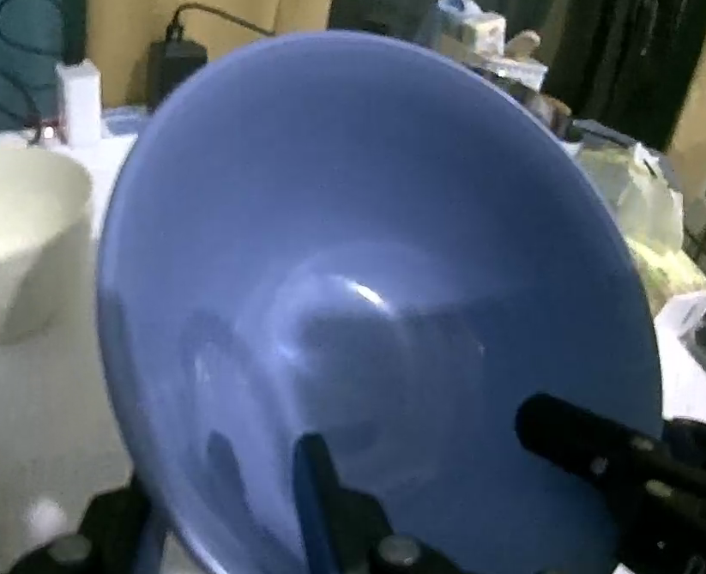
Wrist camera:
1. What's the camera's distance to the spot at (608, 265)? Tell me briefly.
It's about 16.8 cm away.
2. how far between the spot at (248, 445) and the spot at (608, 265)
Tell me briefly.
Looks like 13.4 cm.
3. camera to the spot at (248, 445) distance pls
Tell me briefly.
Looks like 15.1 cm.
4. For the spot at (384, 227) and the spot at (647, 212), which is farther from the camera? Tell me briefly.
That would be the spot at (647, 212).
